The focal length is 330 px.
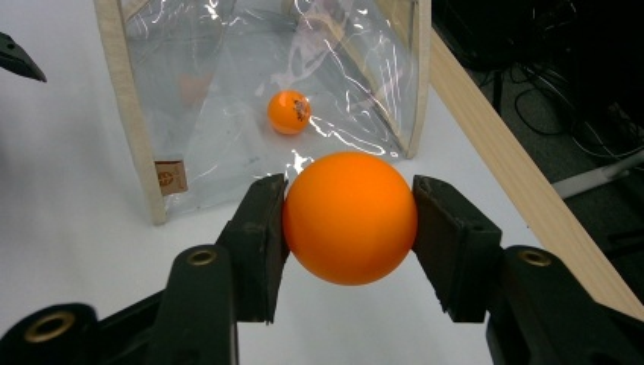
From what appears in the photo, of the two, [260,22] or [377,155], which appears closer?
[377,155]

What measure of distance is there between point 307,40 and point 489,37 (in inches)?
54.40

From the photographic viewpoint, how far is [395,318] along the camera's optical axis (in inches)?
10.29

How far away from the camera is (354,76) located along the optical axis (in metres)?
0.381

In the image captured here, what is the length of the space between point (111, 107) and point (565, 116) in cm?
181.5

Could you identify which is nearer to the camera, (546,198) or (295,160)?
(295,160)

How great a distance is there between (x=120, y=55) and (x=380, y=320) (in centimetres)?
24.9

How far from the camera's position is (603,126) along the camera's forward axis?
4.970 feet

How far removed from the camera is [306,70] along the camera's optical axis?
367 mm

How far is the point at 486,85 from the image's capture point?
1502 millimetres

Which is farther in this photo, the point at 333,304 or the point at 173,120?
the point at 173,120

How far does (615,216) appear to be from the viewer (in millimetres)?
1298

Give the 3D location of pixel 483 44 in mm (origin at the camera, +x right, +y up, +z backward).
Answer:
(733, 619, -1480)

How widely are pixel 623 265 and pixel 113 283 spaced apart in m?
1.593

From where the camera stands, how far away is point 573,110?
1.491 metres

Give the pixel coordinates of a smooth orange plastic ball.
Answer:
[350, 218]

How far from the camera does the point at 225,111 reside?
0.316 meters

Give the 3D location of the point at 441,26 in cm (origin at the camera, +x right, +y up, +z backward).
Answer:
(57.0, 73.9, -156.2)
